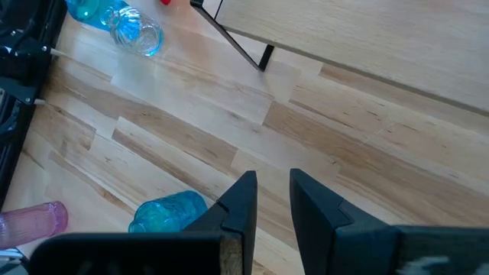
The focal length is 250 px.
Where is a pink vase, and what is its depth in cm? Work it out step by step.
Location: (31, 224)
Endpoints: (28, 207), (35, 239)
Apparent size = √((35 - 28)² + (239 - 207)²) = 33 px
Physical size ≈ 5.6 cm
Depth = focal length · physical size / apparent size = 250 · 5.6 / 33 = 42.4 cm
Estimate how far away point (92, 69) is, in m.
0.465
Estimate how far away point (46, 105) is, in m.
0.506
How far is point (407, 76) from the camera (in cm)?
16.5
